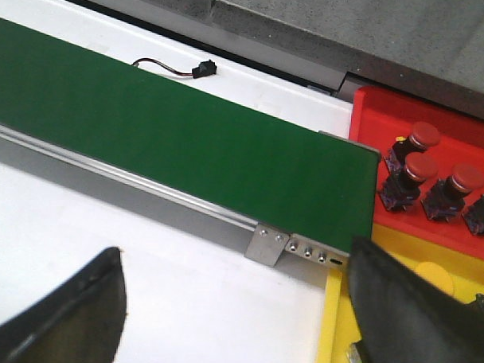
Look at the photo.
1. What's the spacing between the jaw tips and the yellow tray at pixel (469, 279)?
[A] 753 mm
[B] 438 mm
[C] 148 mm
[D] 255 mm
B
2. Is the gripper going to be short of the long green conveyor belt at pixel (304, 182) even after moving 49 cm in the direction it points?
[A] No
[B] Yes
A
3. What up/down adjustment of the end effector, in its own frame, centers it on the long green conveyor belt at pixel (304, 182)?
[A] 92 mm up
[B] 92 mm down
B
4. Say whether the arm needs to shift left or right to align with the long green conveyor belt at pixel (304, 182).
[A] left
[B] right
B
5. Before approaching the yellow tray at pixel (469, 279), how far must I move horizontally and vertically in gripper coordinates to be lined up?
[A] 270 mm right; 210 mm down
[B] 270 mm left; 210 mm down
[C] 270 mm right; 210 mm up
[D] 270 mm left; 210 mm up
A
